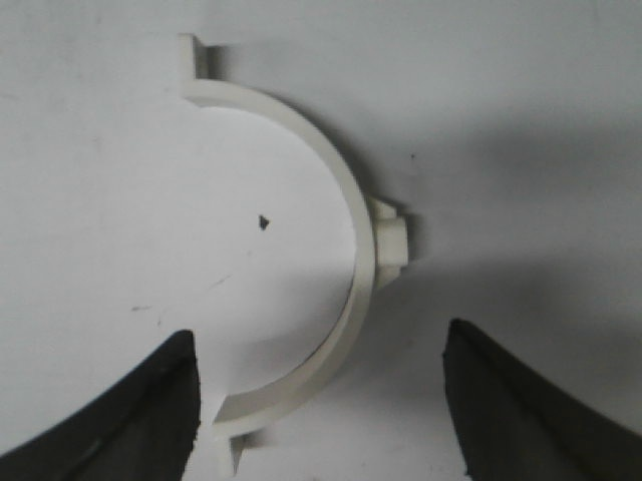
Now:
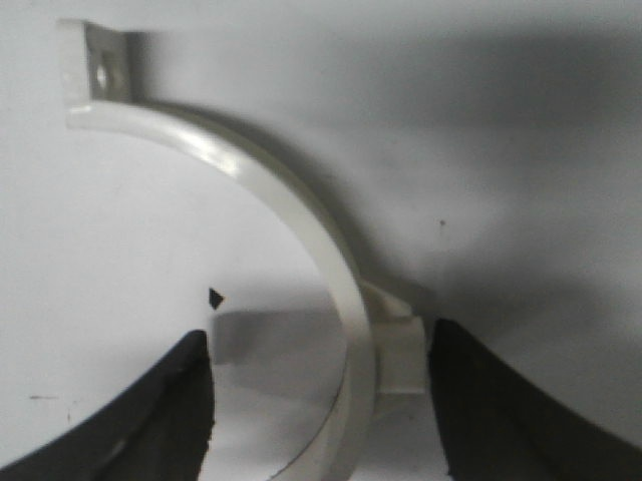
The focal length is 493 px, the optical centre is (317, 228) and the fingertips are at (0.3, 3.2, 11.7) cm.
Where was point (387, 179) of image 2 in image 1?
[374, 129]
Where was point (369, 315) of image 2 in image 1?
[370, 215]
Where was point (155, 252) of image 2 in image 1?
[224, 191]
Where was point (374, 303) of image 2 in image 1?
[372, 210]
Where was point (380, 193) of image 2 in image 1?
[370, 139]
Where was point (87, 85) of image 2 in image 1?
[193, 71]
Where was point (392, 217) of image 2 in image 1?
[379, 155]
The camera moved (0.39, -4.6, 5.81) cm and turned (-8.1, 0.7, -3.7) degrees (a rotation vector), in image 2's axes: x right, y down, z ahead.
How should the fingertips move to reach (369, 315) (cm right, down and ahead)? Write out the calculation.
In image 1: (370, 215)
Lens distortion: small
With the camera's turn undone = (370, 215) rotated by (8.1, -0.7, 3.7) degrees = (368, 148)
Parallax in y = 148 - 315 = -167 px
Pixels from centre = 148 - 228 = -80 px
Depth = (focal length × move down - pixels from centre × move ahead) / parallax = (493 × (-4.6) - (-80) × 5.81) / (-167) = (-2267.8 - (-464.8)) / (-167) = -1803 / (-167) = 10.8 cm
Right of the camera = (x - centre x) × depth / focal length = (369 - 317) × 10.8 / 493 = 1.1 cm
Down from the camera = (y - centre y) × depth / focal length = (315 - 228) × 10.8 / 493 = 1.9 cm
From the fingertips = (right, down, depth) - fingertips = (1.1, 1.9, 10.8) - (0.3, 3.2, 11.7) = (0.8, -1.3, -0.9) cm
Between the fingers? maybe
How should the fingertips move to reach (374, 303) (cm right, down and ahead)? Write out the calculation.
In image 1: (372, 210)
Lens distortion: small
With the camera's turn undone = (372, 210) rotated by (8.1, -0.7, 3.7) degrees = (370, 143)
Parallax in y = 143 - 303 = -160 px
Pixels from centre = 143 - 228 = -85 px
Depth = (focal length × move down - pixels from centre × move ahead) / parallax = (493 × (-4.6) - (-85) × 5.81) / (-160) = (-2267.8 - (-493.85)) / (-160) = -1773.95 / (-160) = 11.1 cm
Right of the camera = (x - centre x) × depth / focal length = (374 - 317) × 11.1 / 493 = 1.3 cm
Down from the camera = (y - centre y) × depth / focal length = (303 - 228) × 11.1 / 493 = 1.7 cm
From the fingertips = (right, down, depth) - fingertips = (1.3, 1.7, 11.1) - (0.3, 3.2, 11.7) = (1.0, -1.5, -0.6) cm
Between the fingers? maybe
